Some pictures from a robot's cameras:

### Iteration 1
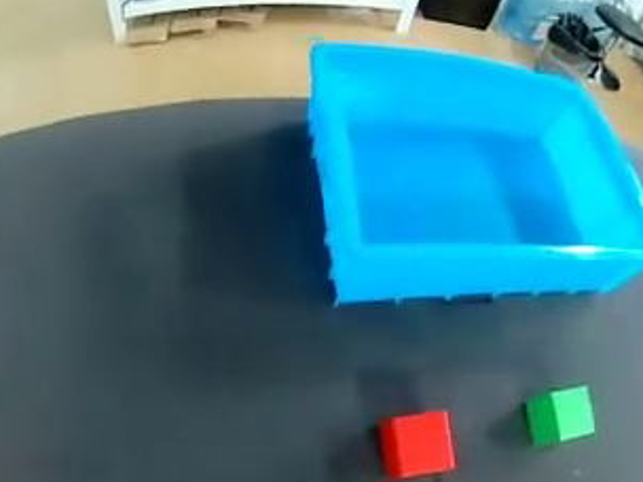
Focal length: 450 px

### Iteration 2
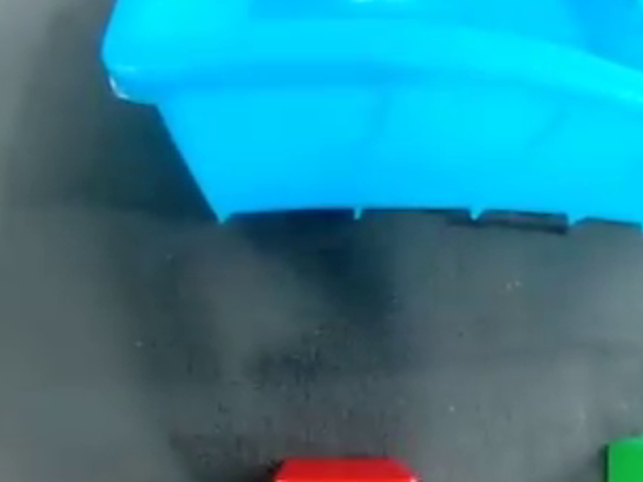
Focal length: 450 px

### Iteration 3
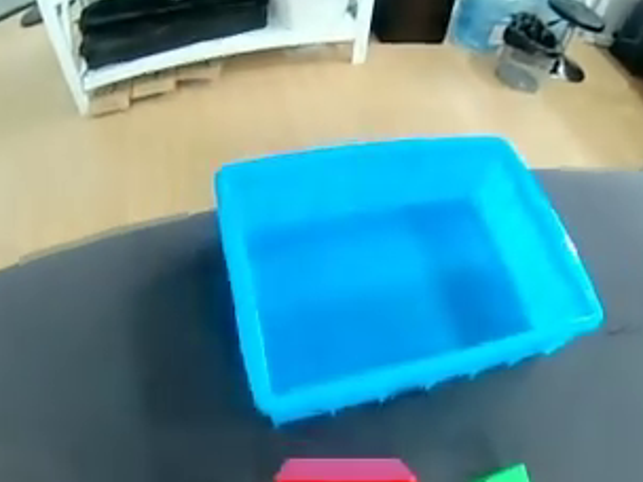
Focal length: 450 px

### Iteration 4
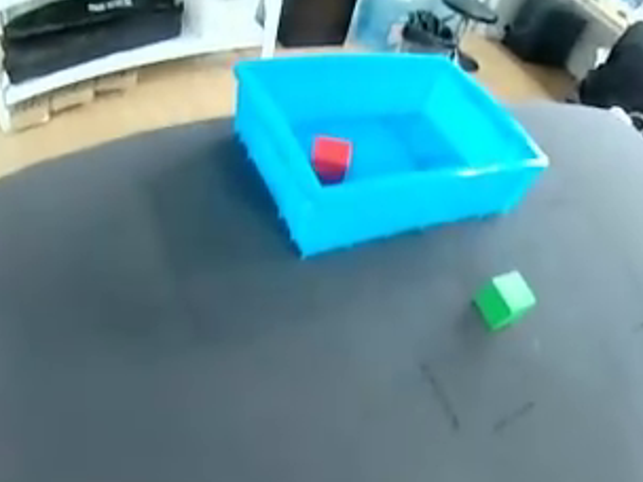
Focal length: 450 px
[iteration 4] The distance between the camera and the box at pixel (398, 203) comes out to 31 centimetres.
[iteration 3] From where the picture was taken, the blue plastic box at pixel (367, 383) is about 22 centimetres away.
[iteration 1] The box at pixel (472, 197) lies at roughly 31 centimetres from the camera.
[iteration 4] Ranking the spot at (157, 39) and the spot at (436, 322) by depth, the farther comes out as the spot at (157, 39).
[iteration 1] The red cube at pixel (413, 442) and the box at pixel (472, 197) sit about 19 centimetres from each other.
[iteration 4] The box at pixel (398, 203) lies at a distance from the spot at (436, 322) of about 9 centimetres.
